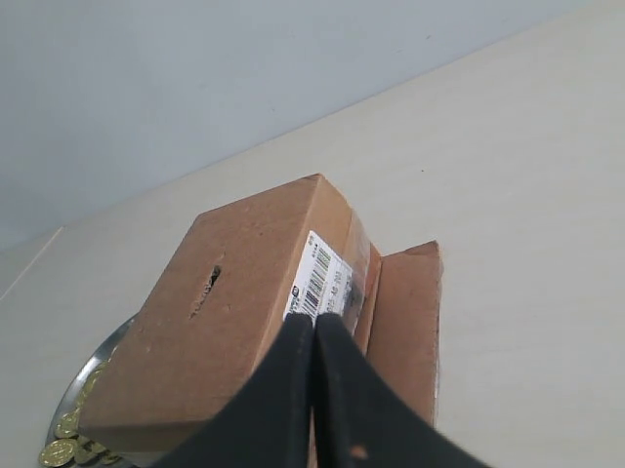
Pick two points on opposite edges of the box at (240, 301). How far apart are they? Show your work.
Physical span ≈ 20.8 cm
Endpoints: (97, 383), (363, 232)
Span in the image = √((363 − 97)² + (383 − 232)²) = 306 px
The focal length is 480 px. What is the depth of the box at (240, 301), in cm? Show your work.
Depth = focal length × physical span / span in the image = 480 × 20.8 / 306 = 32.6 cm
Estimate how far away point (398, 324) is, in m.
0.34
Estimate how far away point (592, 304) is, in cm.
28.4
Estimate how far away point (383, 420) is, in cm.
7.2
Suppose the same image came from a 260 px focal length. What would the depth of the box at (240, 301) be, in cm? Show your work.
Depth = focal length × physical span / span in the image = 260 × 20.8 / 306 = 17.7 cm
